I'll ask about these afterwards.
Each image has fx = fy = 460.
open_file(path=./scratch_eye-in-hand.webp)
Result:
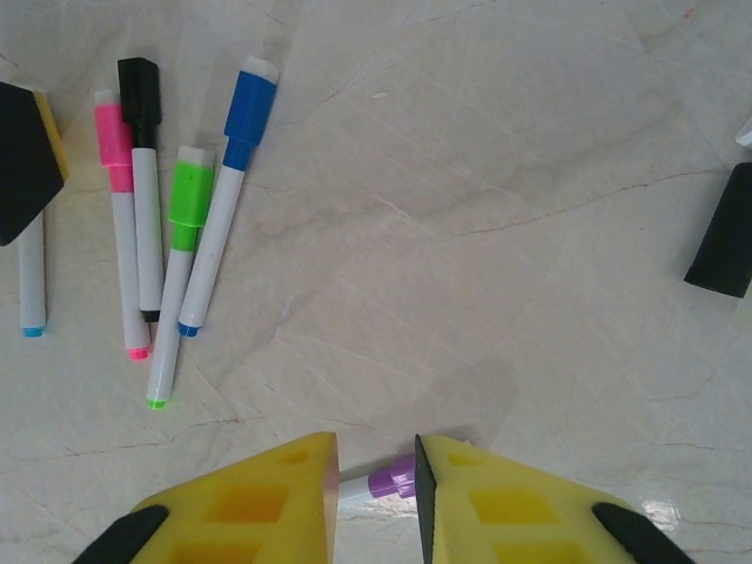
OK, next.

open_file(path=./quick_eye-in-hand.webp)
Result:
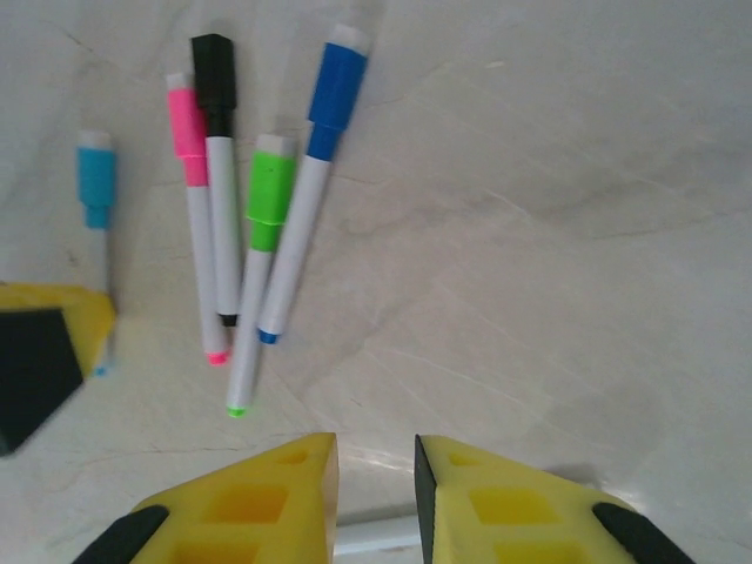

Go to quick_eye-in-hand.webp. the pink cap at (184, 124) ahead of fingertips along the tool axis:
0.111 m.
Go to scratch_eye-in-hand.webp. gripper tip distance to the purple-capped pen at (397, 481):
0.091 m.
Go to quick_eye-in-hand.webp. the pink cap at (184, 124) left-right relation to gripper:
Left.
